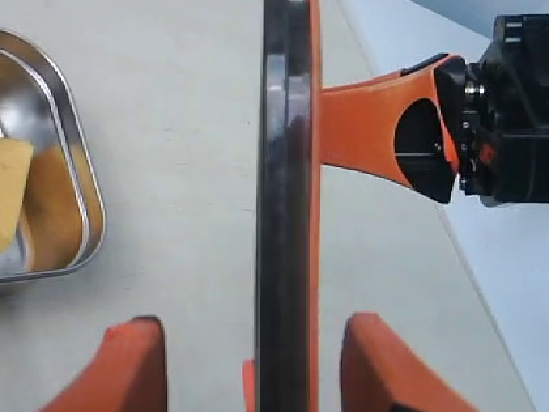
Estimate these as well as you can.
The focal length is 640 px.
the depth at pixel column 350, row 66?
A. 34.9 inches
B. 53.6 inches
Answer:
A. 34.9 inches
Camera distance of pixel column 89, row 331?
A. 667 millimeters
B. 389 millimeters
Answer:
B. 389 millimeters
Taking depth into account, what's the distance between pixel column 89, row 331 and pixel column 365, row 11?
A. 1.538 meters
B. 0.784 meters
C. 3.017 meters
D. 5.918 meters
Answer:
B. 0.784 meters
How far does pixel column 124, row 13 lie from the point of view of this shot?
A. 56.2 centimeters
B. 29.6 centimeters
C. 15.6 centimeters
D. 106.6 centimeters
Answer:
A. 56.2 centimeters
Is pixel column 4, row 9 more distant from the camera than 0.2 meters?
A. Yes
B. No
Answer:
A. Yes
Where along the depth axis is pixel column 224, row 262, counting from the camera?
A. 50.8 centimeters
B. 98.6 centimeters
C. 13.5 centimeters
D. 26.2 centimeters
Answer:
A. 50.8 centimeters
